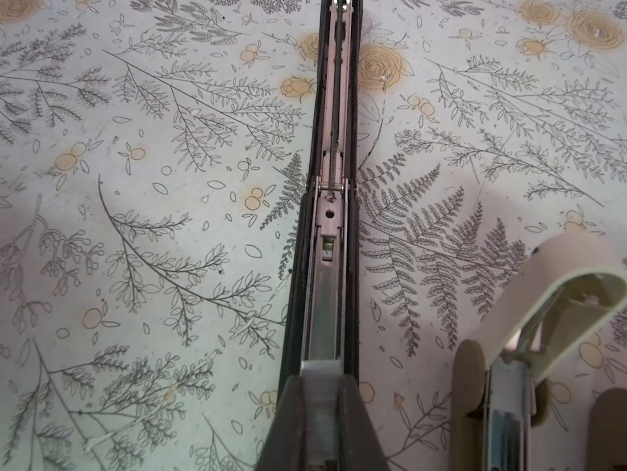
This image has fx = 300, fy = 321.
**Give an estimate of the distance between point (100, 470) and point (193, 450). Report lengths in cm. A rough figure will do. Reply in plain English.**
Point (100, 470) and point (193, 450) are 4 centimeters apart.

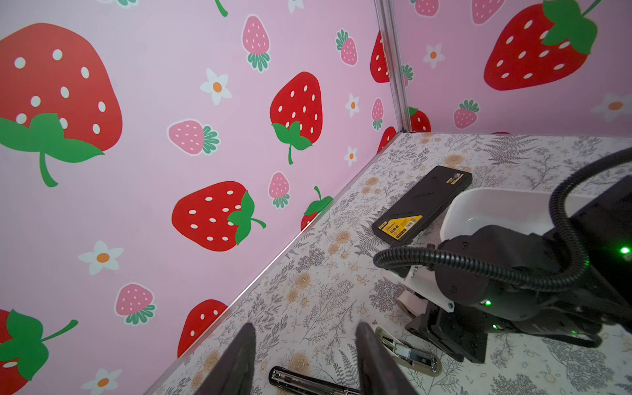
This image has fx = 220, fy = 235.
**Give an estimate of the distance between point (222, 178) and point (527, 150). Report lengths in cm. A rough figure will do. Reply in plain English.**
Point (222, 178) and point (527, 150) are 73 centimeters apart.

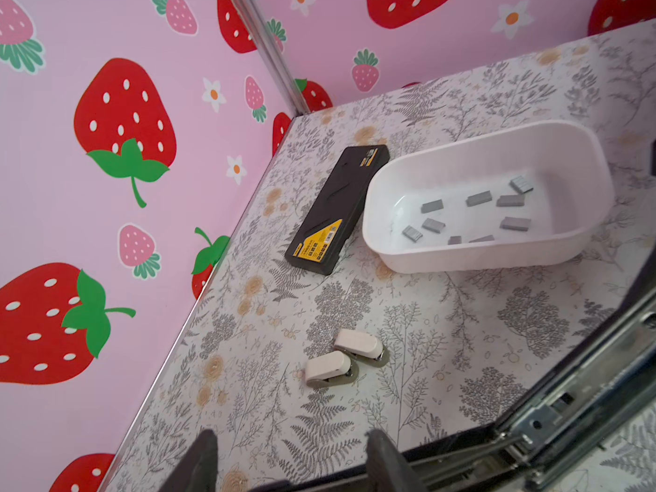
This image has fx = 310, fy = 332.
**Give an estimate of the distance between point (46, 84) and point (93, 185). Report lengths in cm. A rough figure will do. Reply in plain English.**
Point (46, 84) and point (93, 185) are 14 centimeters apart.

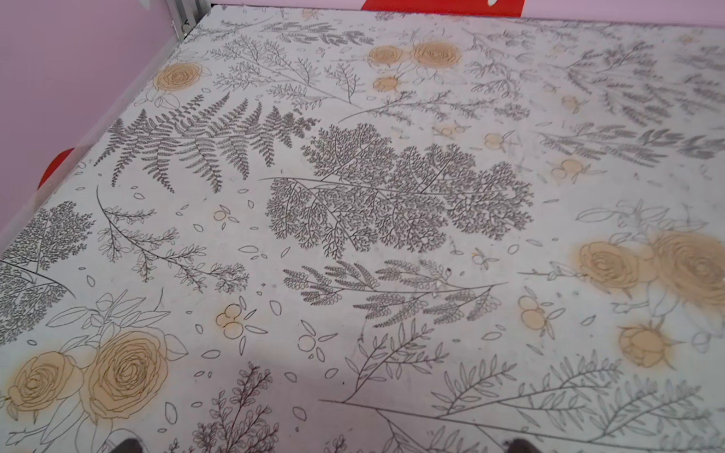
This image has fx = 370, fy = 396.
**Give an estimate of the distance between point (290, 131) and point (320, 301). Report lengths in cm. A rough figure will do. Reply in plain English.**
Point (290, 131) and point (320, 301) are 13 centimeters apart.

